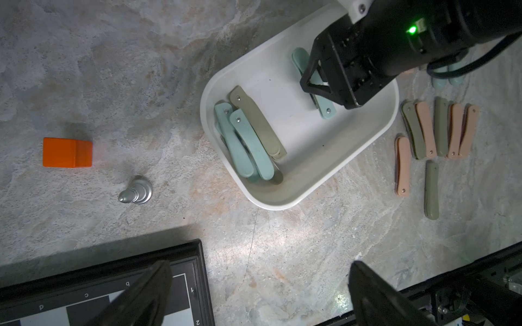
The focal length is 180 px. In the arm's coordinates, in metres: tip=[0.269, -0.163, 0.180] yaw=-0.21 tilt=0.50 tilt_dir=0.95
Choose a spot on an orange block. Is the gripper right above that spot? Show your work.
Orange block: at (66, 153)
Where the gripper would land: (232, 202)
Error right in the image ≈ -0.176 m
Error up in the image ≈ 0.064 m
Image right, in the arm's axes = (cos(yaw), sin(yaw)) = (cos(-0.21), sin(-0.21)) = (0.978, -0.208)
Image up, in the arm's axes = (-sin(yaw), cos(yaw)) = (0.208, 0.978)
Move = error right × image right + error up × image up = -0.176 × (0.978, -0.208) + 0.064 × (0.208, 0.978) = (-0.159, 0.099) m
New position = tip + move = (0.269, -0.163) + (-0.159, 0.099) = (0.110, -0.064) m
Distance to move = √((-0.159)² + 0.099²) = 0.187 m
Lined up (within 0.02 m)? 0.187 ≥ 0.02, so no
